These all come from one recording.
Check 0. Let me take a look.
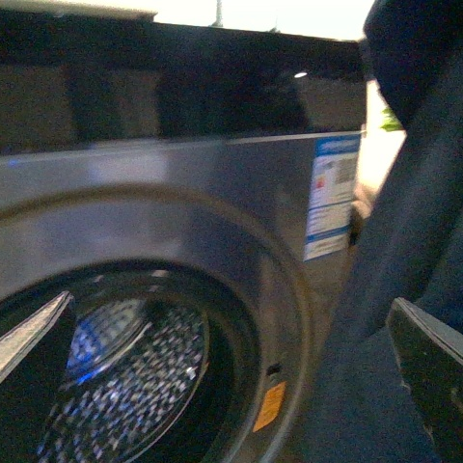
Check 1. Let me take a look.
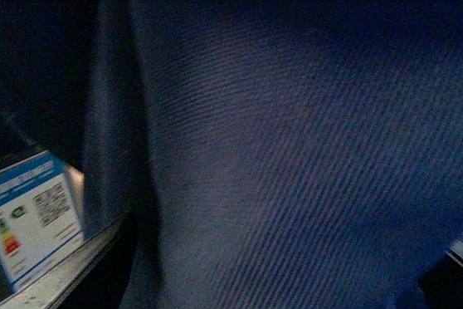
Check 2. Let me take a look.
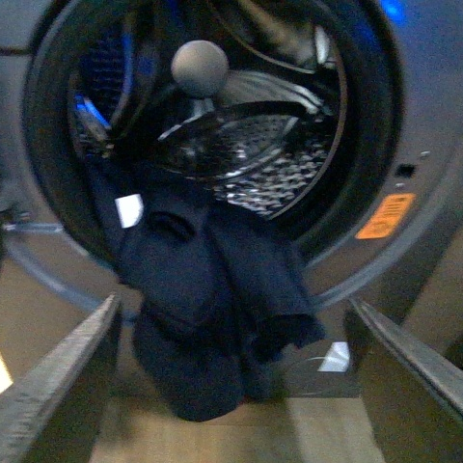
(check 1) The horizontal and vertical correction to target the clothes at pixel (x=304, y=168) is 0 cm to the right and 4 cm up.
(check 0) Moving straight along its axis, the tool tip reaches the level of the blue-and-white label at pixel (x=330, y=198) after 28 cm.
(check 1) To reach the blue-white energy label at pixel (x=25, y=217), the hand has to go left.
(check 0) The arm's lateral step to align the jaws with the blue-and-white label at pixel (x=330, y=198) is 13 cm to the right.
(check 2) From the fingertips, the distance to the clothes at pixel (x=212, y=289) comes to 37 cm.
